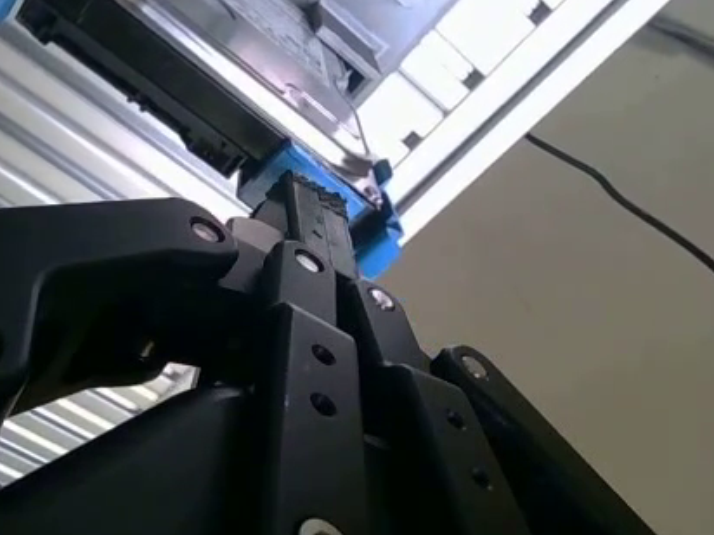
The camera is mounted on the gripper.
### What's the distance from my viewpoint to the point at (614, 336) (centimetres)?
The depth is 149.1 centimetres.

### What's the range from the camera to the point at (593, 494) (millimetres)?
Close to 94 millimetres.

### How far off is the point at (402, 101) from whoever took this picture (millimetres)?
Its depth is about 329 millimetres.

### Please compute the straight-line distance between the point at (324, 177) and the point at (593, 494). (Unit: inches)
About 3.9 inches apart.

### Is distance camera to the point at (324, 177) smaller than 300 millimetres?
yep

